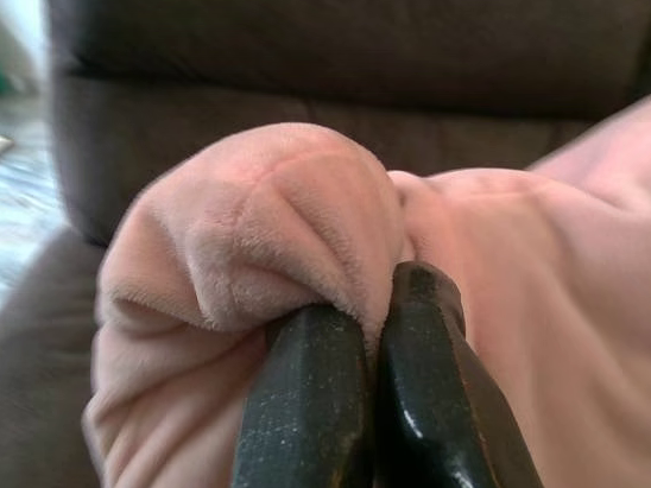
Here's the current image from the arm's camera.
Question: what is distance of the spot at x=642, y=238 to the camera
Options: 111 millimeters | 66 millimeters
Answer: 111 millimeters

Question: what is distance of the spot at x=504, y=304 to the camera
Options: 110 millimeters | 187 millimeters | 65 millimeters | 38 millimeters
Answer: 110 millimeters

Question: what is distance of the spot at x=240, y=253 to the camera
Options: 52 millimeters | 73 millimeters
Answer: 73 millimeters

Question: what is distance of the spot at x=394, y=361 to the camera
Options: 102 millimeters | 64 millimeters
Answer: 64 millimeters

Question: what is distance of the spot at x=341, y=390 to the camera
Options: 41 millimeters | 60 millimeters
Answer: 60 millimeters

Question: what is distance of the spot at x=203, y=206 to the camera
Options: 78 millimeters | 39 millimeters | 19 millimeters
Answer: 78 millimeters

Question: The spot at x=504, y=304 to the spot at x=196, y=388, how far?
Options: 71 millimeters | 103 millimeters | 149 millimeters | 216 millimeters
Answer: 71 millimeters

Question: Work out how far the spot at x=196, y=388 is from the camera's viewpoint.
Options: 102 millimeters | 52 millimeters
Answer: 102 millimeters

